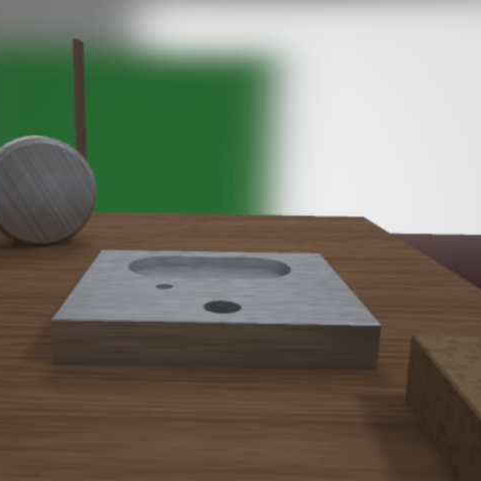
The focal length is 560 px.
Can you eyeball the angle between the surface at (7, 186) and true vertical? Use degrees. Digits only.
0

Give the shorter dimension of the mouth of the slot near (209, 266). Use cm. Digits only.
4.5

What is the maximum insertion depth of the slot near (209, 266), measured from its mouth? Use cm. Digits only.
0.6

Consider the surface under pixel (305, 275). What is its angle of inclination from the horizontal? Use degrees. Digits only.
0

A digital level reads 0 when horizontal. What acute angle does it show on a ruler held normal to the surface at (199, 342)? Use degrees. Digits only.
0

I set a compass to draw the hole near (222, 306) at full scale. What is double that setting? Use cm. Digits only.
1.7

